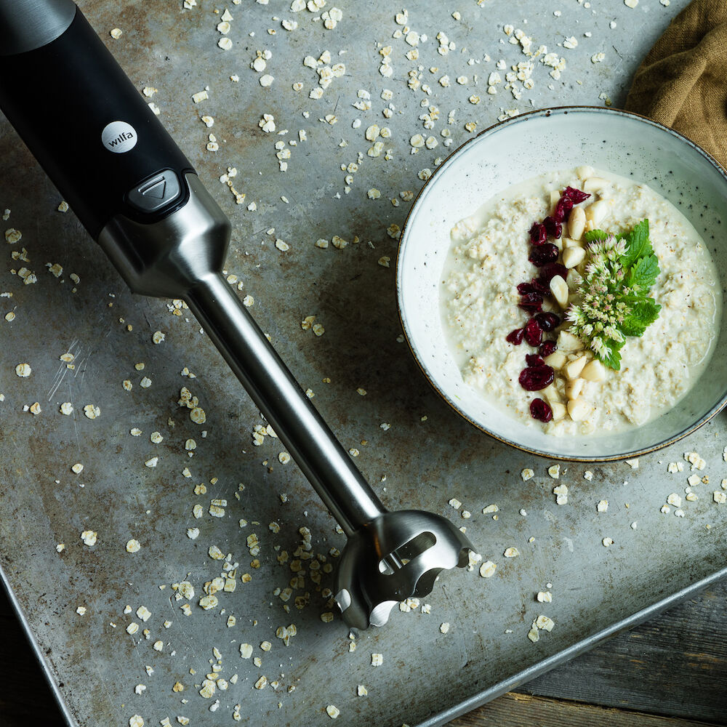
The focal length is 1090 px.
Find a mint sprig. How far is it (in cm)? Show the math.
Location: (615, 292)
Opposite edges: (602, 360), (643, 219)
Size in the image = √((643 − 602)² + (360 − 219)²) = 147 px
Real size ≈ 6.5 cm
Distance = focal length × real size ÷ size in the image = 1090 × 6.5 ÷ 147 = 48.2 cm
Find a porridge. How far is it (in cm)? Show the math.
Location: (580, 302)
Opposite edges: (445, 271), (717, 332)
Size in the image = √((717 − 445)² + (332 − 271)²) = 279 px
Real size ≈ 12.6 cm
Distance = focal length × real size ÷ size in the image = 1090 × 12.6 ÷ 279 = 49.2 cm
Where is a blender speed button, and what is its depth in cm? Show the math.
Location: (155, 192)
Opposite edges: (131, 205), (178, 179)
Size in the image = √((178 − 131)² + (205 − 179)²) = 54 px
Real size ≈ 2.2 cm
Distance = focal length × real size ÷ size in the image = 1090 × 2.2 ÷ 54 = 44.4 cm
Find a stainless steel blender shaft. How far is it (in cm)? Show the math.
Location: (238, 339)
Opposite edges: (124, 217), (368, 520)
Size in the image = √((368 − 124)² + (520 − 217)²) = 389 px
Real size ≈ 16.4 cm
Distance = focal length × real size ÷ size in the image = 1090 × 16.4 ÷ 389 = 46.0 cm
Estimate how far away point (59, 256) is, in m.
0.523
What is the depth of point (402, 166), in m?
0.532
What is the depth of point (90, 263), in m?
0.523
